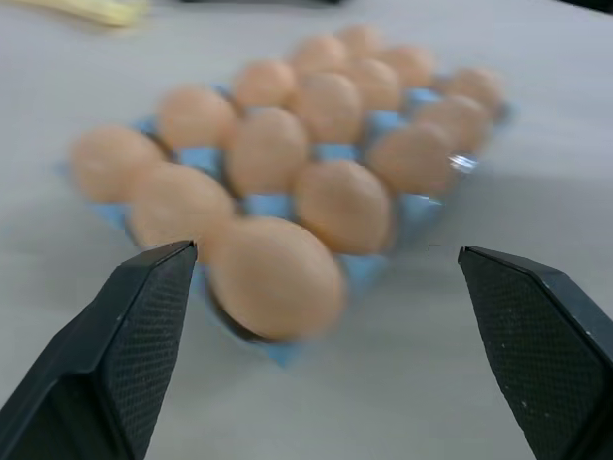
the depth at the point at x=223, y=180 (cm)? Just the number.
18.9
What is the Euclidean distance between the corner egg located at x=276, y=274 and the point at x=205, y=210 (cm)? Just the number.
4.6
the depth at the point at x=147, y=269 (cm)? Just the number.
7.3
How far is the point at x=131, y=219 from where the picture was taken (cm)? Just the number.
16.0
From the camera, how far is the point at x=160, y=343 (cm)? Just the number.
7.6
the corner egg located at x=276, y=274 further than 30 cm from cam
No
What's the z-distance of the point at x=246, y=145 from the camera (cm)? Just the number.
18.5
